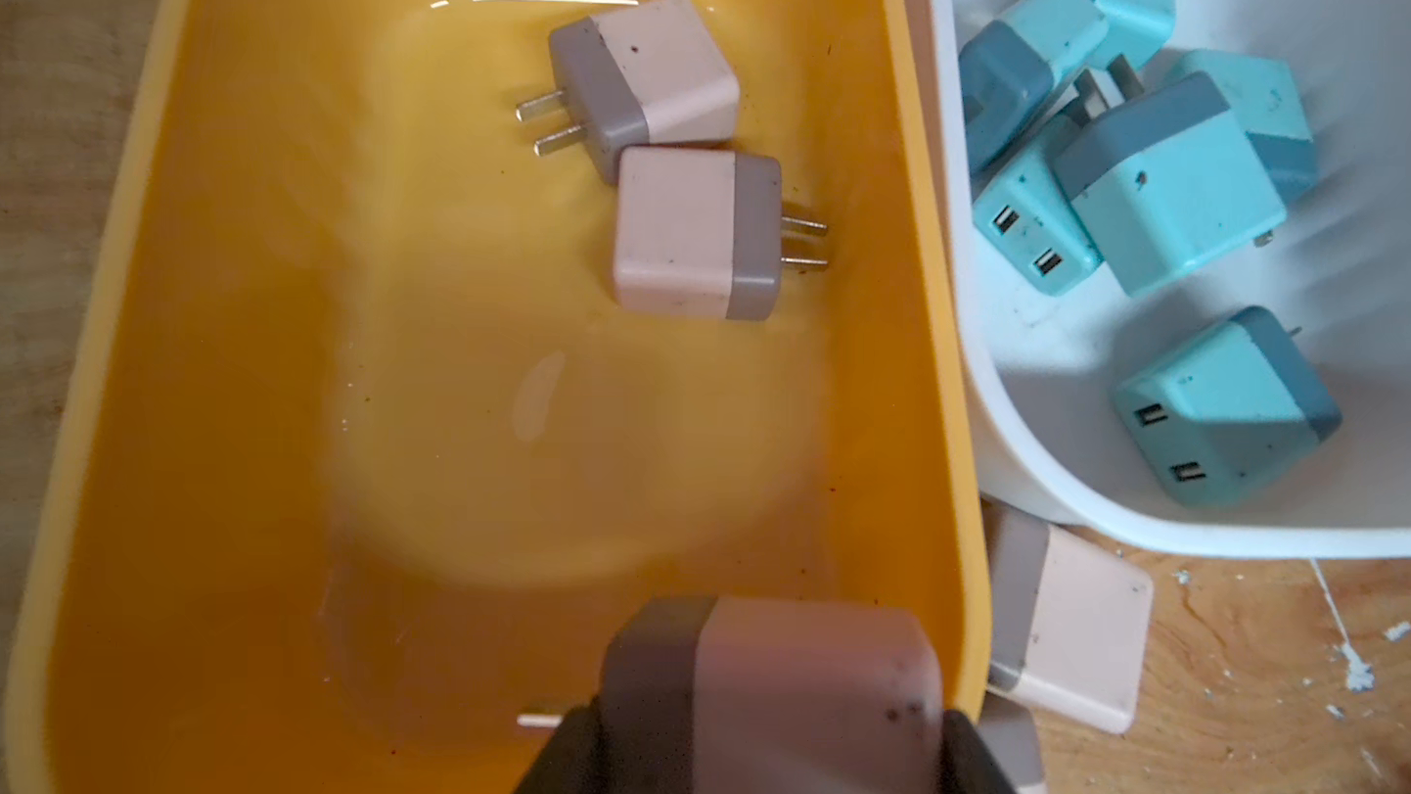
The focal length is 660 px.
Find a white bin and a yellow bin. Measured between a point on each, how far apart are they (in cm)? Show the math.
White bin: at (1410, 267), depth ≈ 19.3 cm
Yellow bin: at (392, 467), depth ≈ 17.8 cm
Difference in the image plane ≈ 29.6 cm
Depth difference = 19.3 - 17.8 = 1.5 cm
Straight-line distance = sqrt(difference in the image plane^2 + depth difference^2) = sqrt(29.6^2 + 1.5^2) = 29.6 cm
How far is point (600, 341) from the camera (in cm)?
19.4
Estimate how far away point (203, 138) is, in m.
0.14
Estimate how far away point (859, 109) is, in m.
0.18
